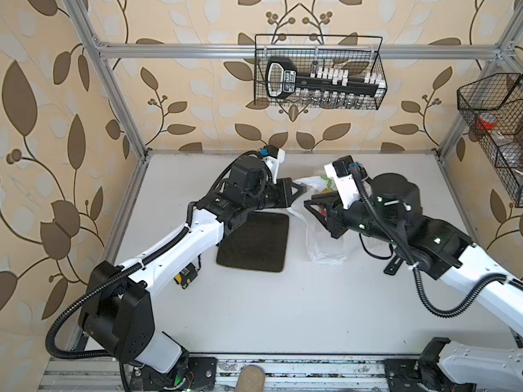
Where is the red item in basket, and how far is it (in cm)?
(486, 121), 89.5 cm
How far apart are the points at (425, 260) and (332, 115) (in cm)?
76.2
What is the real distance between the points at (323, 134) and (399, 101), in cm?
28.5
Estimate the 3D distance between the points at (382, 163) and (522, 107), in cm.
48.7
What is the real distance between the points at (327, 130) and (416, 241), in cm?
75.9
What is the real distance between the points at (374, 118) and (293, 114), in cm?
29.2
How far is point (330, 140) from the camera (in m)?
1.235
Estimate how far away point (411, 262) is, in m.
0.475
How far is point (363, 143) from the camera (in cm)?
123.8
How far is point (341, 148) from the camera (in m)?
1.249
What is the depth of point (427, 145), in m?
1.235
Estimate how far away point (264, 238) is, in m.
0.984
